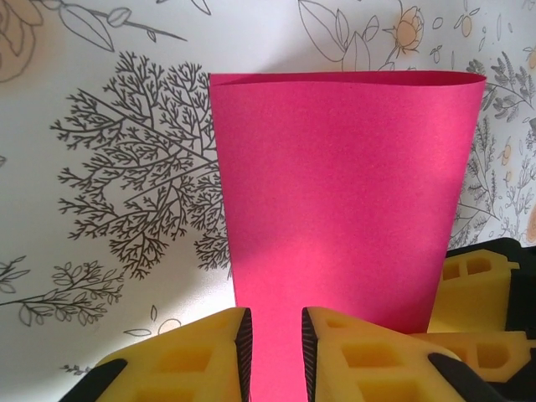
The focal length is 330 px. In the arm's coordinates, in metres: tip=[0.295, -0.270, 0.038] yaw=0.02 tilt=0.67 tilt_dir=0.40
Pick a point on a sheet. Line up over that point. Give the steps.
Sheet: at (343, 193)
Going straight down, the gripper lands at: (238, 291)
Gap right in the image ≈ 0.031 m
Gap up in the image ≈ 0.033 m
Image right, in the arm's axes = (cos(yaw), sin(yaw)) = (cos(0.02), sin(0.02)) = (1.000, 0.020)
Image up, in the arm's axes = (-sin(yaw), cos(yaw)) = (-0.020, 1.000)
Move = gap right × image right + gap up × image up = 0.031 × (1.000, 0.020) + 0.033 × (-0.020, 1.000) = (0.030, 0.034) m
Target = tip + move = (0.295, -0.270) + (0.030, 0.034) = (0.325, -0.236) m
Length of the move = √(0.030² + 0.034²) = 0.045 m
Lined up before the move (within 0.02 m)? 0.045 ≥ 0.02, so no
